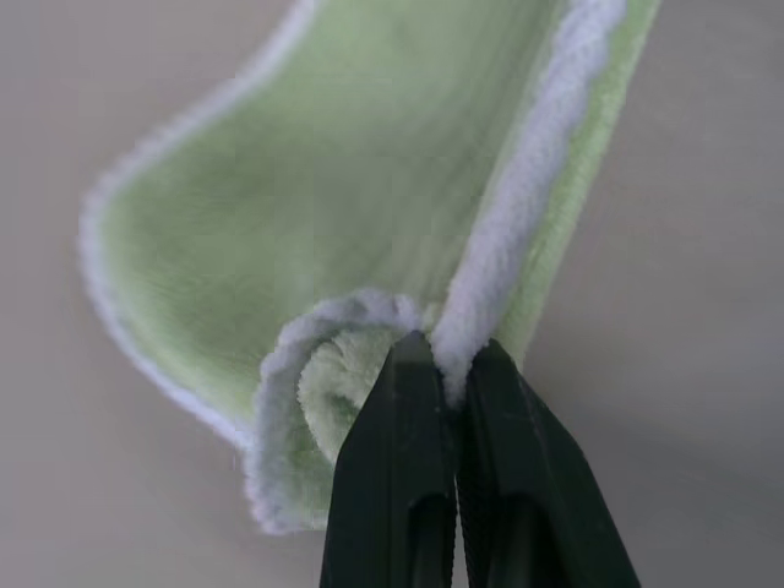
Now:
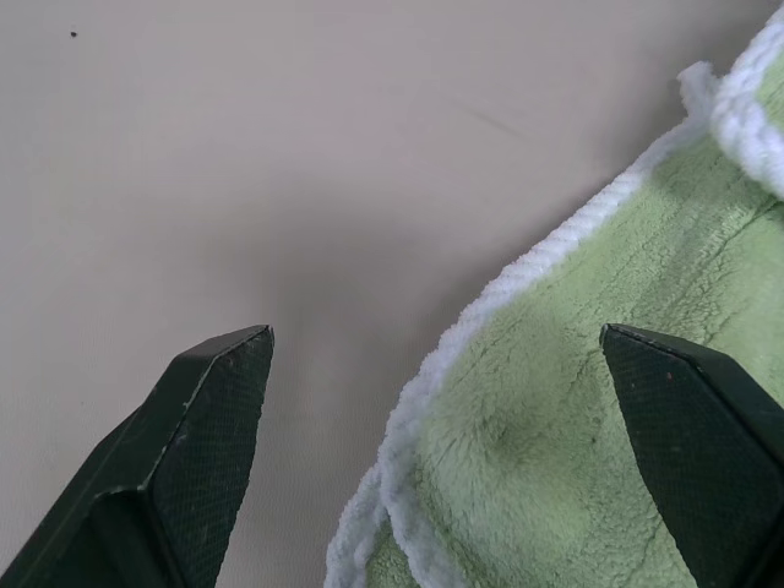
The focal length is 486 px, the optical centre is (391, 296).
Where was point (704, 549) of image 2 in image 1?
on the gripper
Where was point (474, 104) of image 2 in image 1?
out of view
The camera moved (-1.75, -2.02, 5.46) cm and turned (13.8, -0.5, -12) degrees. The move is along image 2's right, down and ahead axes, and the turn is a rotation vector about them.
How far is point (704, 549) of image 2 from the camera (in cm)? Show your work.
Same point in image 1: it moves with the camera, so can't triangulate
Estimated depth ≈ 6.9 cm
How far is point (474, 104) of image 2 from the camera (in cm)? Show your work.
Same point in image 1: out of view, so can't triangulate
Estimated depth ≈ 19.9 cm
